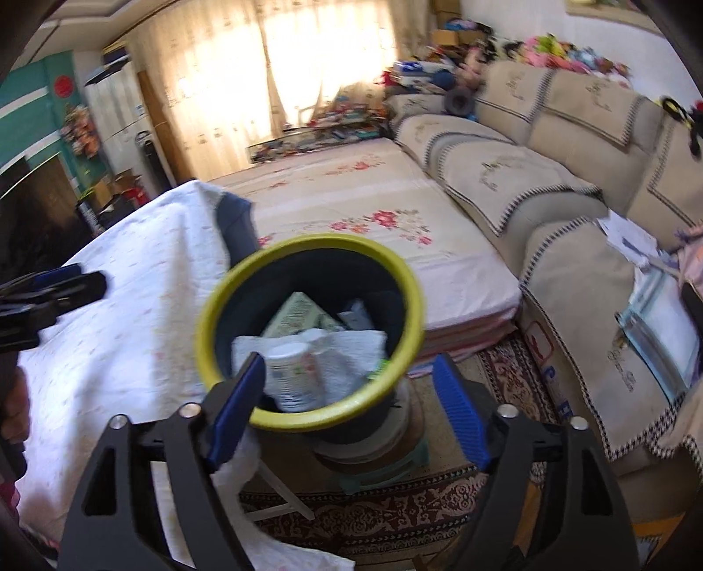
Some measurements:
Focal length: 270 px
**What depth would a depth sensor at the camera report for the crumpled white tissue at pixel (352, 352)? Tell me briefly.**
I'd say 10.8 inches.

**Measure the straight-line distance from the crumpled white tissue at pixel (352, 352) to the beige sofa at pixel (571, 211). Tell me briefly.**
About 34.2 inches, straight-line.

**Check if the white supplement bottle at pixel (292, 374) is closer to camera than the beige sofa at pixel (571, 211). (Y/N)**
Y

